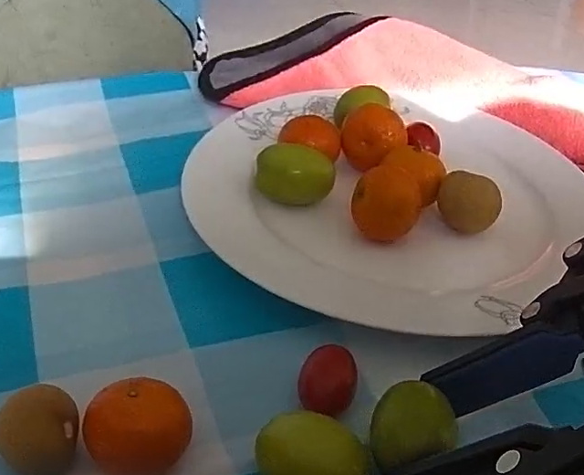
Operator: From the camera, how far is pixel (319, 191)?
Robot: About 0.308 m.
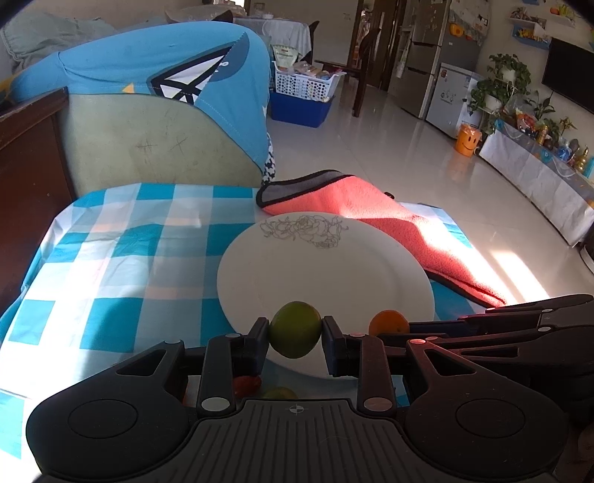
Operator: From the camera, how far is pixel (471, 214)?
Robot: About 1.175 m.
